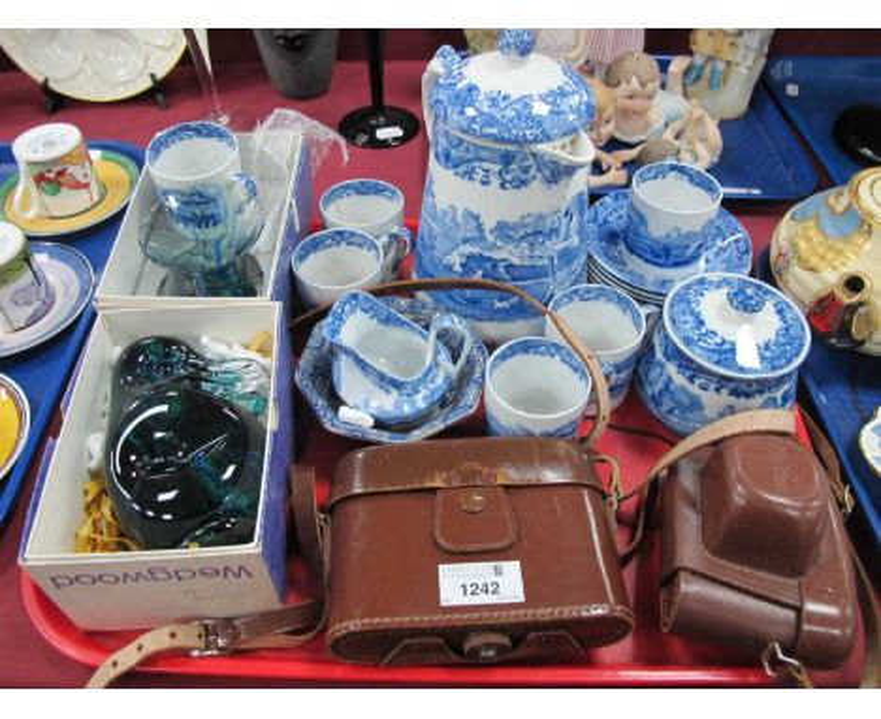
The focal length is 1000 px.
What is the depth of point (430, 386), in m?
0.645
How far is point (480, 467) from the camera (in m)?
0.580
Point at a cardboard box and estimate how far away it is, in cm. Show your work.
Position in the image: (159, 569)
Edges: (125, 625), (211, 309)
Span in pixels = √((211 − 125)² + (625 − 309)²) = 327 px
Real span ≈ 18.3 cm
Distance from the camera = focal length × real span / span in pixels = 1000 × 18.3 / 327 = 56.0 cm
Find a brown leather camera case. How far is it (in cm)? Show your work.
Position in the image: (471, 529)
Edges: (332, 552), (614, 552)
Span in pixels = 614 − 332 = 282 px
Real span ≈ 15.6 cm
Distance from the camera = focal length × real span / span in pixels = 1000 × 15.6 / 282 = 55.3 cm
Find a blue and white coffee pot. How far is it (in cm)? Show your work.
Position in the image: (505, 181)
Edges: (501, 339), (509, 31)
Span in pixels = √((509 − 501)² + (339 − 31)²) = 308 px
Real span ≈ 19.3 cm
Distance from the camera = focal length × real span / span in pixels = 1000 × 19.3 / 308 = 62.7 cm
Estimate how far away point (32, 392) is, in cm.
69.9
